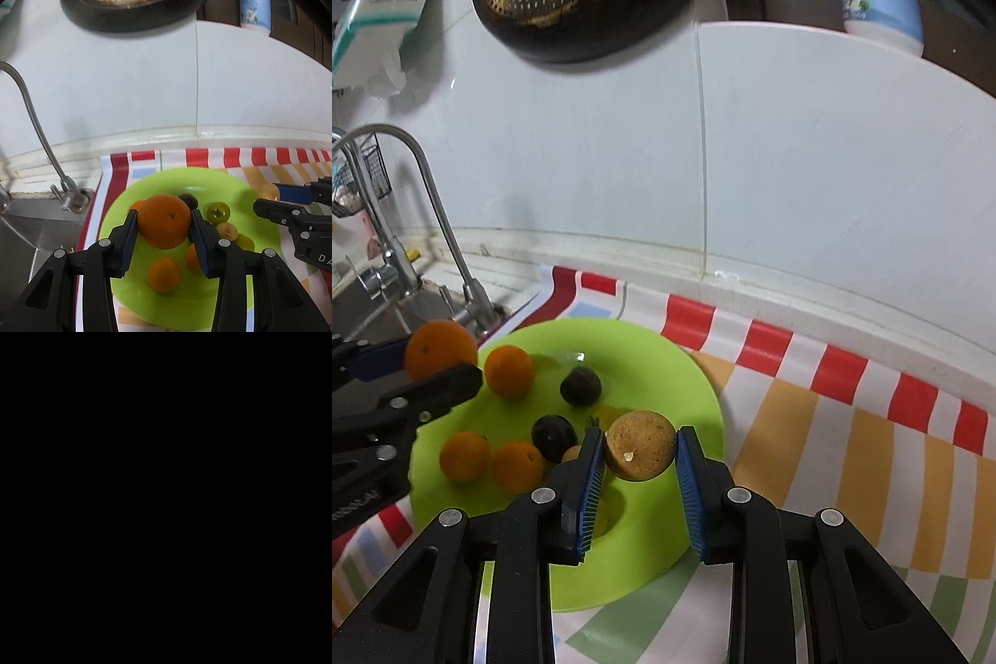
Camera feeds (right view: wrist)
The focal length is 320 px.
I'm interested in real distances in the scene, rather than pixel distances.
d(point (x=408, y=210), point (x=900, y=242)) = 75 cm
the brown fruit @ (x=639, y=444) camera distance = 11 cm
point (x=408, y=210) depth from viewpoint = 44 cm
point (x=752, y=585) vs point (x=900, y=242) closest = point (x=752, y=585)
